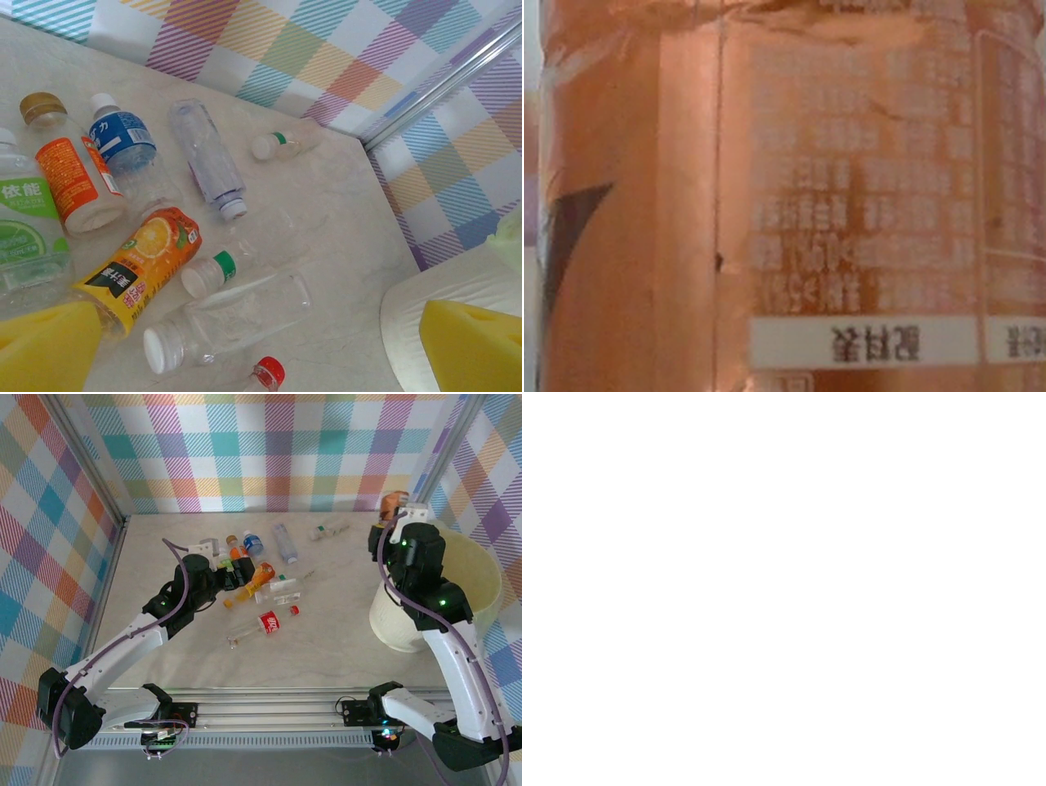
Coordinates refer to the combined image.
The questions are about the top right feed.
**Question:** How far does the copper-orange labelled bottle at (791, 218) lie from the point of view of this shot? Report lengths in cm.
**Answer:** 5.1 centimeters

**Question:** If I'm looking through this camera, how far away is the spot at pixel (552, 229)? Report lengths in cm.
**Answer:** 6.2 centimeters

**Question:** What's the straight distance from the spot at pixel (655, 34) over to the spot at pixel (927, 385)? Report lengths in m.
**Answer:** 0.033 meters

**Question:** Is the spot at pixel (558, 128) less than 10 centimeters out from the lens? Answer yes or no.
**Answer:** yes

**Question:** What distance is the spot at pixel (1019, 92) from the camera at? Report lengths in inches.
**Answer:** 2.4 inches

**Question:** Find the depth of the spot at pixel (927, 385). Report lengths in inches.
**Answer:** 2.0 inches

